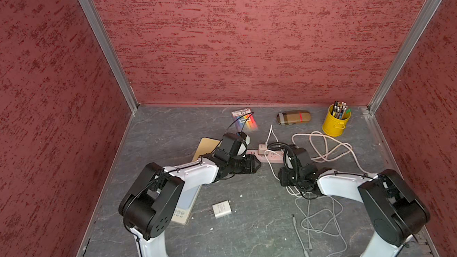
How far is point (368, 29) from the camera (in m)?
0.960
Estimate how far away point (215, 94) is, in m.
1.219
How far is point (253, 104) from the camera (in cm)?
126.7
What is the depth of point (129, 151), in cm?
106.9
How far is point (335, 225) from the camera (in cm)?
86.9
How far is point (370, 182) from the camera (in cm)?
52.4
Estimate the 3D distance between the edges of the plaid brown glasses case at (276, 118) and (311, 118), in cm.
16.7
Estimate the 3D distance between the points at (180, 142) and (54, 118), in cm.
46.6
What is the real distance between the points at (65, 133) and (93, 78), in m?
0.253
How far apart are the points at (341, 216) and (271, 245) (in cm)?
27.3
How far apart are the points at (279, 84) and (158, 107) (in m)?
0.596
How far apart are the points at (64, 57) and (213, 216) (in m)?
0.706
